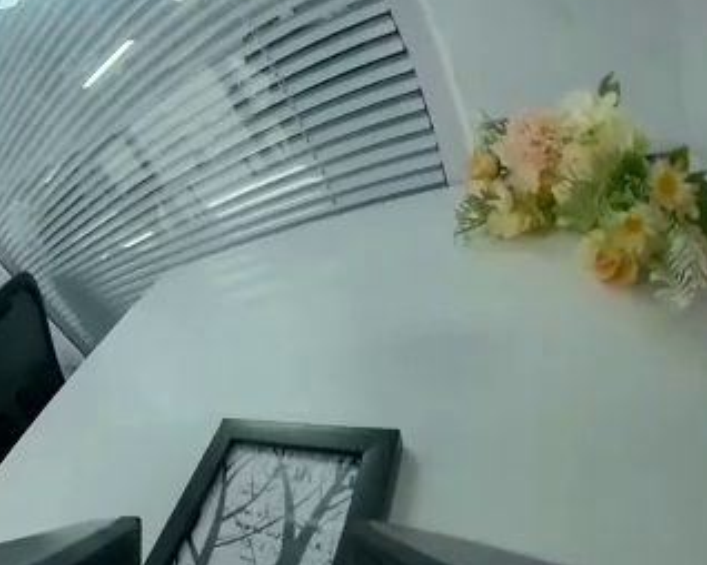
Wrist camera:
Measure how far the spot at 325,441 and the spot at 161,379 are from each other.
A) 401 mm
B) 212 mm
B
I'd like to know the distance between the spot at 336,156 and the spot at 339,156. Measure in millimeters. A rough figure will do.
3 mm
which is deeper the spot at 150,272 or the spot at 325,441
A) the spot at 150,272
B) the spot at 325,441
A
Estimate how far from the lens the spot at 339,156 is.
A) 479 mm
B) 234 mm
A
